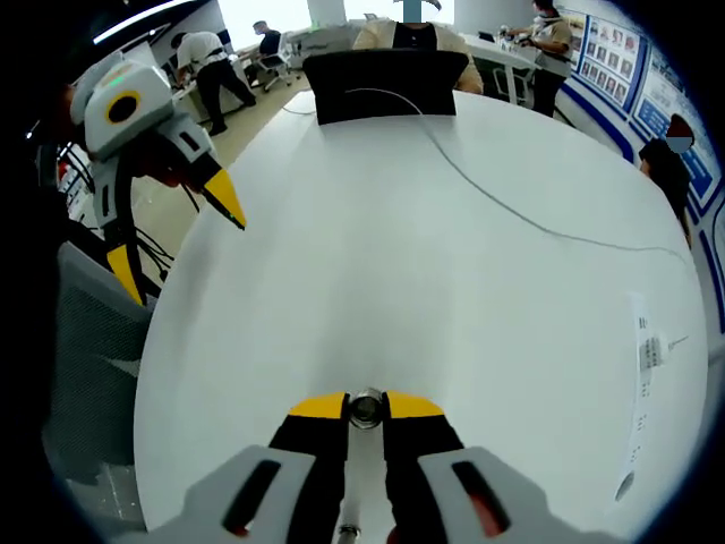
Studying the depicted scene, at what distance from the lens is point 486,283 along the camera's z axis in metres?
0.180

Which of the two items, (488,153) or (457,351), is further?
(488,153)

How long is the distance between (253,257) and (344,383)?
145 mm

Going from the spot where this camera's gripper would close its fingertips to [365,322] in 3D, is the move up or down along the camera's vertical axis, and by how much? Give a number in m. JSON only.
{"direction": "up", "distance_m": 0.031}

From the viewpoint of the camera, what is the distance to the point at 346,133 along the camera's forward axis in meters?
0.297

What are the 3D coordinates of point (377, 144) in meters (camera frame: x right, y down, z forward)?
(0.014, -0.178, 0.276)

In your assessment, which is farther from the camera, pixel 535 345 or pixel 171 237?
pixel 171 237

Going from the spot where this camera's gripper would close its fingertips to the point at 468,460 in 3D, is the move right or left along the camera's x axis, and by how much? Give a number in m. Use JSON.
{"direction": "right", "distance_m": 0.025}

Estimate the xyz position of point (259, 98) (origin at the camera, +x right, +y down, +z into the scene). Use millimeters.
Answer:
(-1503, -2566, 2357)

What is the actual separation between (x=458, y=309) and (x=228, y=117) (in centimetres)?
357.0

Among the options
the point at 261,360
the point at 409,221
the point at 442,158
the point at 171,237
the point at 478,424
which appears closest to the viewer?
the point at 478,424

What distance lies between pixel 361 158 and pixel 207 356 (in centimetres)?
27.2

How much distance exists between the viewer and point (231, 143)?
5.857 ft

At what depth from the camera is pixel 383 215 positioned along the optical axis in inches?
8.61

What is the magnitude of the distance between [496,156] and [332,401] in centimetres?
32.8

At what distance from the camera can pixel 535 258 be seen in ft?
0.608

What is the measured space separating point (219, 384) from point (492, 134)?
463 millimetres

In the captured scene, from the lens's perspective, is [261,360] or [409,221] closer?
[261,360]

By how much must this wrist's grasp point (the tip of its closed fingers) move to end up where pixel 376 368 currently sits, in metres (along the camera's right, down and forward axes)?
(0.003, 0.000, 0.035)

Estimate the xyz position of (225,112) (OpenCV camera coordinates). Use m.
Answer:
(-1.904, -2.270, 2.191)

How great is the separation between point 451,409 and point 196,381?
214mm

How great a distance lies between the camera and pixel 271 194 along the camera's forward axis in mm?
250

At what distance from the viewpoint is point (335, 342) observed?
171 millimetres

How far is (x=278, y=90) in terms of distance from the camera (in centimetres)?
241.1

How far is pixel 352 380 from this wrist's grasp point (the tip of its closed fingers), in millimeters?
37

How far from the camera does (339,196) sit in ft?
0.774

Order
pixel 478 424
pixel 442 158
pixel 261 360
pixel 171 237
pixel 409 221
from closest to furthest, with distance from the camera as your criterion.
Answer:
pixel 478 424 → pixel 261 360 → pixel 409 221 → pixel 442 158 → pixel 171 237
